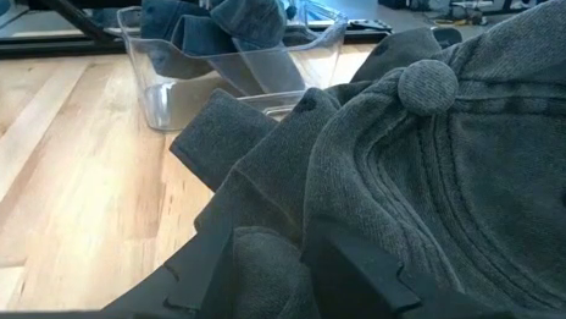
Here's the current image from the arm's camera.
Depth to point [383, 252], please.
83 millimeters.
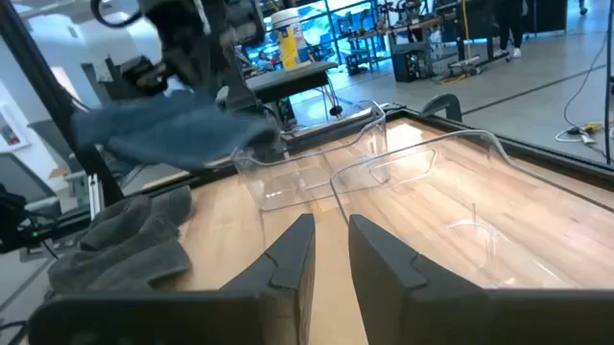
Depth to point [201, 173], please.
756 millimeters.
